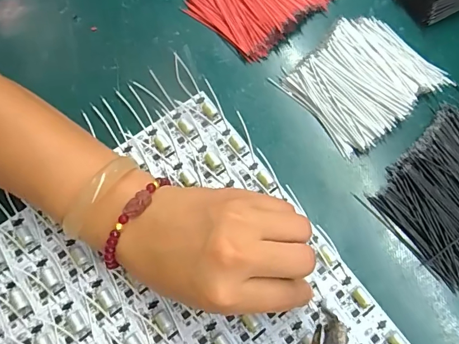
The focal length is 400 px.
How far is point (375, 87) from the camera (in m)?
0.313
